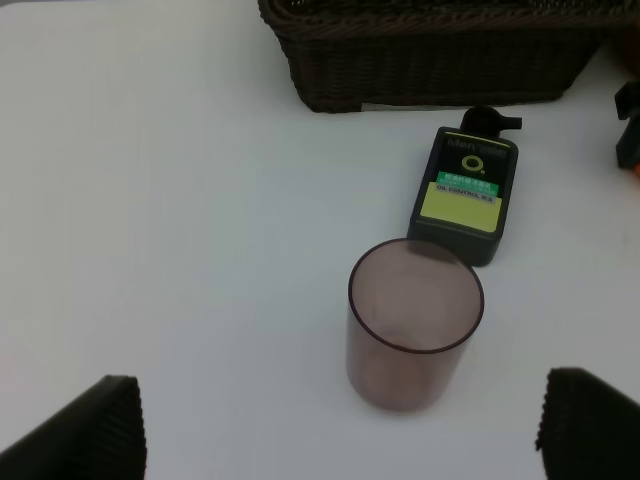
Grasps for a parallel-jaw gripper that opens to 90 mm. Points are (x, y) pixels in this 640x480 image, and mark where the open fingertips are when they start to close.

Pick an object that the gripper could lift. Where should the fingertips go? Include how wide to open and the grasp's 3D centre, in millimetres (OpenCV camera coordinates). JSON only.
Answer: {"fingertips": [[329, 295], [492, 342]], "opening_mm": 90, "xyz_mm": [45, 40, 328]}

